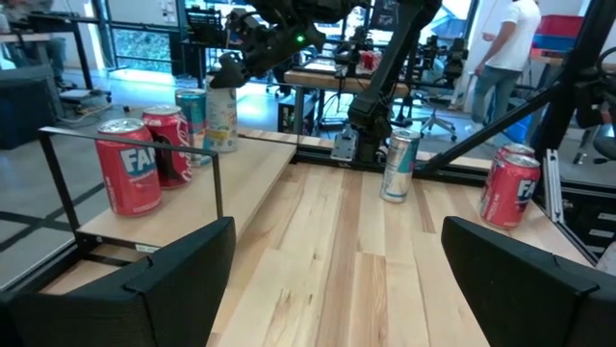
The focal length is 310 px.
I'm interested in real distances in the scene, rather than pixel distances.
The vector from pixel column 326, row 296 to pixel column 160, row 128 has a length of 32 centimeters.
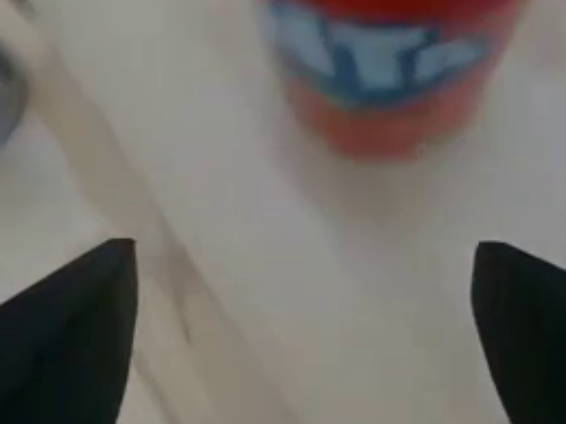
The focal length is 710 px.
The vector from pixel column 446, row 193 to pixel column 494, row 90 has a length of 4 centimeters.
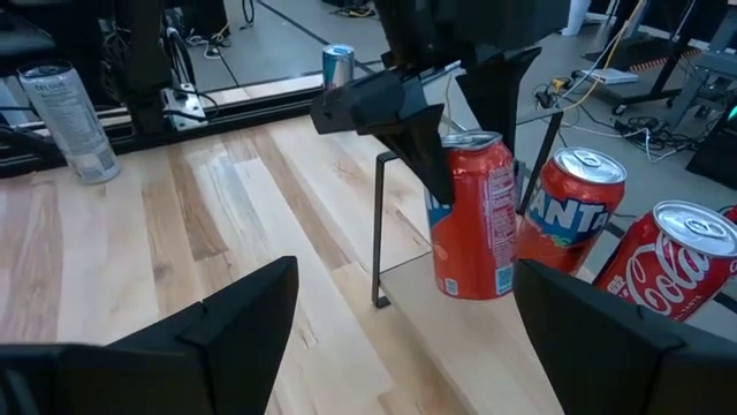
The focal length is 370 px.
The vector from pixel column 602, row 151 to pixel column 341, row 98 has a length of 258 centimeters.
